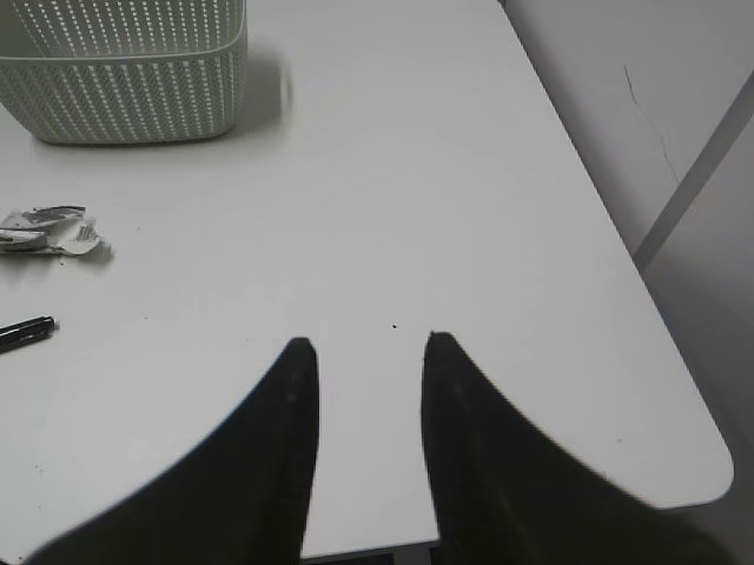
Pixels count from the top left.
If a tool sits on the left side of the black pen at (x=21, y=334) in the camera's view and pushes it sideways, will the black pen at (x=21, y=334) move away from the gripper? no
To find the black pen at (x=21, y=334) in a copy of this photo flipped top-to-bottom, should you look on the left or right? left
